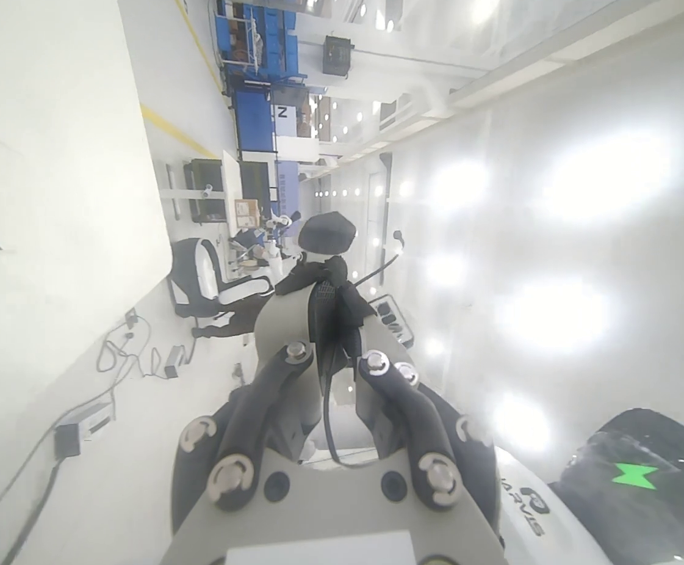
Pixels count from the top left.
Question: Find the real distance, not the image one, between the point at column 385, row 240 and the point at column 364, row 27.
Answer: 12.5 feet

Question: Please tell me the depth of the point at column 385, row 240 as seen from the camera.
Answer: 20.9 feet

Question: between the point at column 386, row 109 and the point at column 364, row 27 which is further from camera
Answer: the point at column 386, row 109

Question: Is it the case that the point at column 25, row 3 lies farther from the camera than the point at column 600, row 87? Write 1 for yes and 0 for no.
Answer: 0

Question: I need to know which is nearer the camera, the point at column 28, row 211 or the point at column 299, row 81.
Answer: the point at column 28, row 211

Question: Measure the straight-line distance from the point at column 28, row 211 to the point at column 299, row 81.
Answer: 20.1 feet

